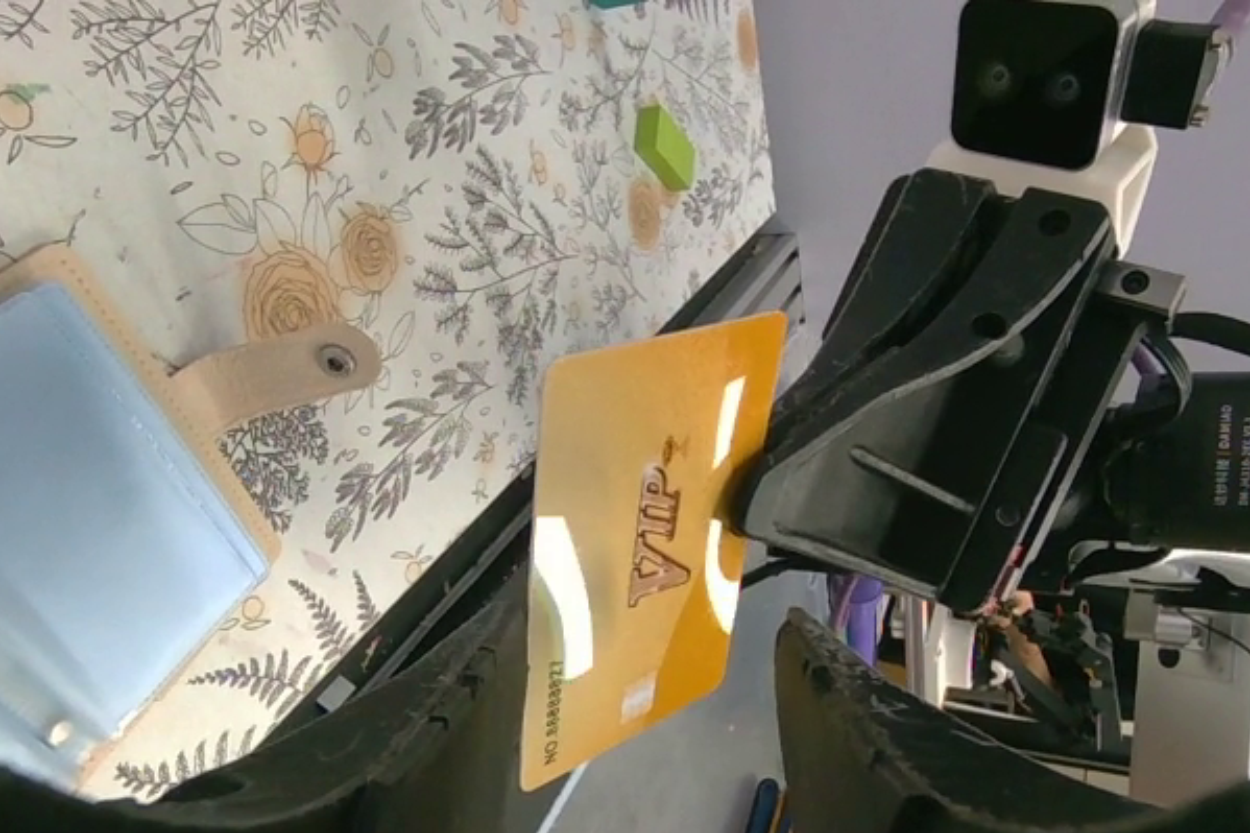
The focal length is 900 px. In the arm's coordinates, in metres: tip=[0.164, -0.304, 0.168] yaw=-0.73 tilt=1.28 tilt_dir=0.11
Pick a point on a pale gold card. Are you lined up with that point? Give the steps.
Pale gold card: at (658, 406)
Where the gripper would land if lowered vertically: (71, 570)
Offset right in the picture ≈ -0.003 m
Offset up in the picture ≈ 0.035 m
Picture right, in the arm's axes = (cos(yaw), sin(yaw)) = (cos(-0.73), sin(-0.73)) = (0.745, -0.667)
Picture up, in the arm's axes = (-sin(yaw), cos(yaw)) = (0.667, 0.745)
Move = offset right × picture right + offset up × picture up = -0.003 × (0.745, -0.667) + 0.035 × (0.667, 0.745) = (0.021, 0.028) m
New position = tip + move = (0.164, -0.304) + (0.021, 0.028) = (0.185, -0.276) m
Length of the move = √(0.021² + 0.028²) = 0.035 m
Lined up (within 0.02 m)? 0.035 ≥ 0.02, so no
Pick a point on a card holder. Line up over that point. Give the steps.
Card holder: at (26, 543)
Where the gripper would land if lowered vertically: (71, 570)
Offset right in the picture ≈ -0.010 m
Offset up in the picture ≈ 0.007 m
Picture right, in the arm's axes = (cos(yaw), sin(yaw)) = (cos(-0.73), sin(-0.73)) = (0.745, -0.667)
Picture up, in the arm's axes = (-sin(yaw), cos(yaw)) = (0.667, 0.745)
Move = offset right × picture right + offset up × picture up = -0.010 × (0.745, -0.667) + 0.007 × (0.667, 0.745) = (-0.003, 0.012) m
New position = tip + move = (0.164, -0.304) + (-0.003, 0.012) = (0.161, -0.292) m
Length of the move = √((-0.003)² + 0.012²) = 0.012 m
Lined up before the move (within 0.02 m)? 0.012 < 0.02, so yes
